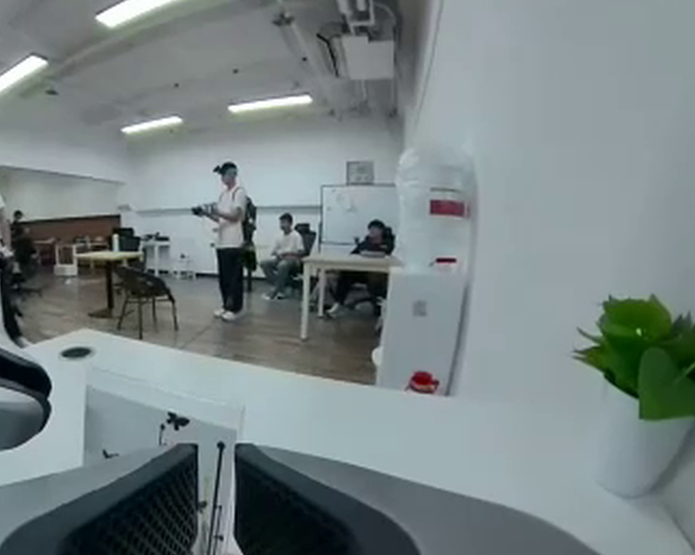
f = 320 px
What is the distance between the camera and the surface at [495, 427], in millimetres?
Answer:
408 mm
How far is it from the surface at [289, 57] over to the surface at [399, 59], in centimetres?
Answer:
126.0 cm
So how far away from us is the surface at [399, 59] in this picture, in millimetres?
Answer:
3395 mm
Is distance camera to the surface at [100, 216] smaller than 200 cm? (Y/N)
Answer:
N
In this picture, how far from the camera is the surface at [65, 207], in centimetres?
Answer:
376.1 cm
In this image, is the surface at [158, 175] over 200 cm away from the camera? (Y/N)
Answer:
Y
